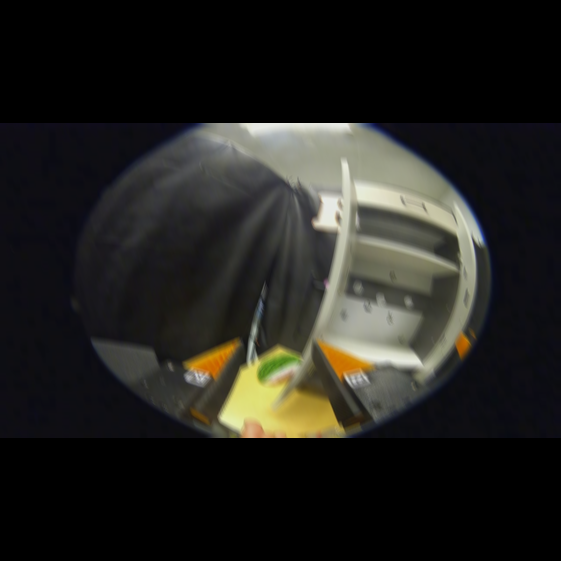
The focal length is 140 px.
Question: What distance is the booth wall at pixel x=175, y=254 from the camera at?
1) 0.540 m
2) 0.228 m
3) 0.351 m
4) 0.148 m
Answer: 3

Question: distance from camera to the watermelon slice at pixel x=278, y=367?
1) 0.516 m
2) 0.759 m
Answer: 1

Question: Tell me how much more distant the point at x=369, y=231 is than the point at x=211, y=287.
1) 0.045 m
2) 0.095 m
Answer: 2

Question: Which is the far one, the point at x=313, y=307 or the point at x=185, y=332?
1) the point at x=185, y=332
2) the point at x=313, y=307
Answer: 2

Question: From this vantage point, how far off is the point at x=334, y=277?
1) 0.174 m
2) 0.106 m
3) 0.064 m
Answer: 1

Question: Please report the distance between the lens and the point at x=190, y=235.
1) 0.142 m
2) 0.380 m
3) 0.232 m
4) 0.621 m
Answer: 2

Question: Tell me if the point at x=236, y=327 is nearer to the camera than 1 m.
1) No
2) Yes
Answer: 2

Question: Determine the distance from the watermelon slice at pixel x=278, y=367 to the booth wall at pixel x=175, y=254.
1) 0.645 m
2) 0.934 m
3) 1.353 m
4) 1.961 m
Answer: 1

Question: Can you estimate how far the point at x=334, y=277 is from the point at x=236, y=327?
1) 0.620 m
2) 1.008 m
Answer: 1

